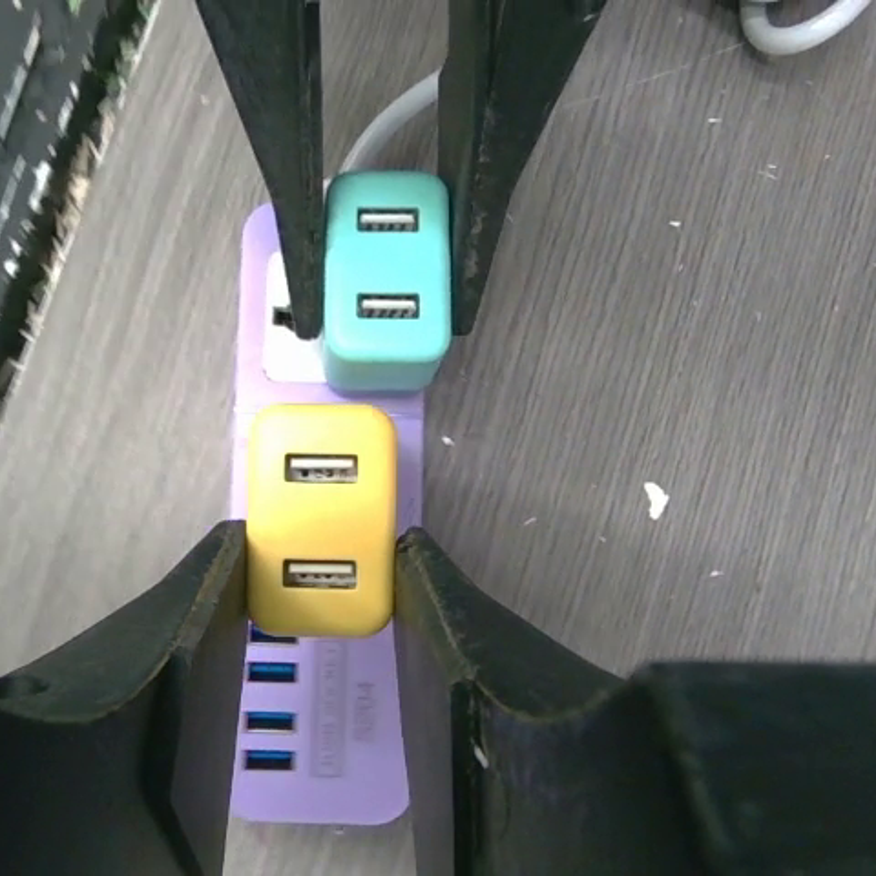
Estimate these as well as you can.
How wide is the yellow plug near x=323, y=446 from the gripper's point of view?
That'd be about 2.5 cm.
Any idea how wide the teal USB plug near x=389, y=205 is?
2.5 cm or so.
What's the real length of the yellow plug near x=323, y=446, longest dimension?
3.9 cm.
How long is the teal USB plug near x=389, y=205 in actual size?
Best guess, 4.6 cm.
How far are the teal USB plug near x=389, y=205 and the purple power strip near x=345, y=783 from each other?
About 13.7 cm apart.
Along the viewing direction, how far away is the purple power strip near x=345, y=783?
The depth is 19.5 cm.
